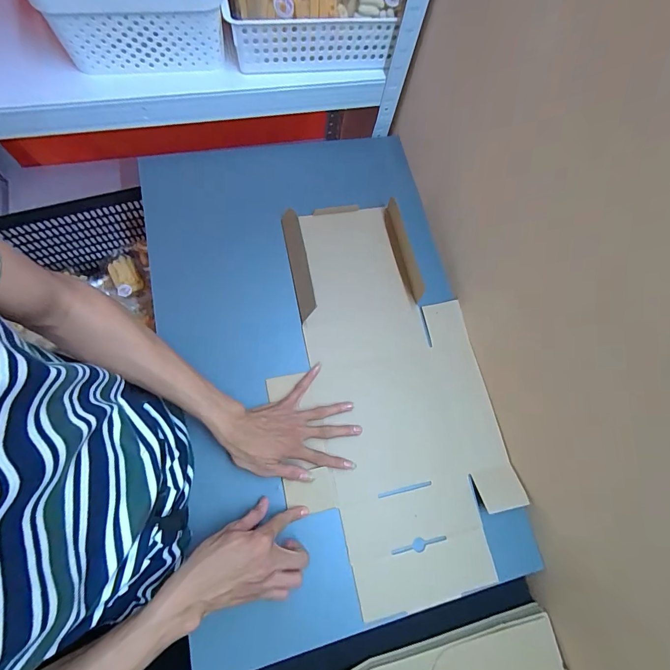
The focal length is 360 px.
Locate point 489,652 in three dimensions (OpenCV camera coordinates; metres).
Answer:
(0.225, 0.461, 0.528)

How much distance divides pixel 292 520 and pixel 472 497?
0.273 meters

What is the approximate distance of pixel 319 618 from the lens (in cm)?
48.9

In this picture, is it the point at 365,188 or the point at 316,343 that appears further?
the point at 365,188

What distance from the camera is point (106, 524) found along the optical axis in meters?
0.333

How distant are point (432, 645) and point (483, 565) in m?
0.142

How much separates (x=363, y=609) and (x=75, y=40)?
89.7cm

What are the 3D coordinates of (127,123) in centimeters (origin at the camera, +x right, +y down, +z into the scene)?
(-34.5, -35.1, 60.3)

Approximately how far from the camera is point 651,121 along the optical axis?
0.563 metres

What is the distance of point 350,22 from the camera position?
1.870 feet

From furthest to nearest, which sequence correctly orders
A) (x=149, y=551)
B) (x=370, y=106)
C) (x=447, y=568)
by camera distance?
(x=370, y=106), (x=447, y=568), (x=149, y=551)

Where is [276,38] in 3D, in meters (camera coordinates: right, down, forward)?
(-0.091, -0.464, 0.568)

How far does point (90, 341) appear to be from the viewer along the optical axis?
1.352 feet

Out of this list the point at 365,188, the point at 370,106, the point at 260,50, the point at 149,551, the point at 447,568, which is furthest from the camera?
the point at 365,188

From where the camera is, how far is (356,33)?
591mm

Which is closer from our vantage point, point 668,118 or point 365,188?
point 668,118

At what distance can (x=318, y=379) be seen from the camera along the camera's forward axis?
0.607m

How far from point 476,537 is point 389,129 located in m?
0.788

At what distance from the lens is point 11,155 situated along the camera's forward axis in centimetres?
92.9

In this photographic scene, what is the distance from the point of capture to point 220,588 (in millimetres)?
402

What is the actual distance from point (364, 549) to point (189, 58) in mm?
802

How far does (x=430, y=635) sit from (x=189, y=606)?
37.7 cm
